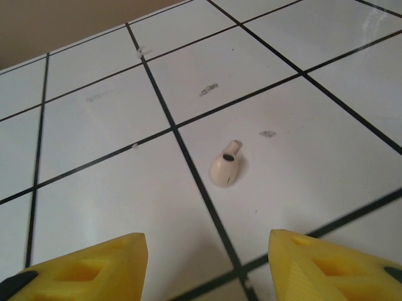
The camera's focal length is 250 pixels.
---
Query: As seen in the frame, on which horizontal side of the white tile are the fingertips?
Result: left
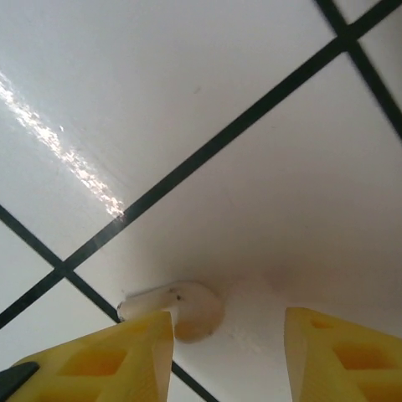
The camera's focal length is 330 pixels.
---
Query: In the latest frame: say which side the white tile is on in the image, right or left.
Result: left
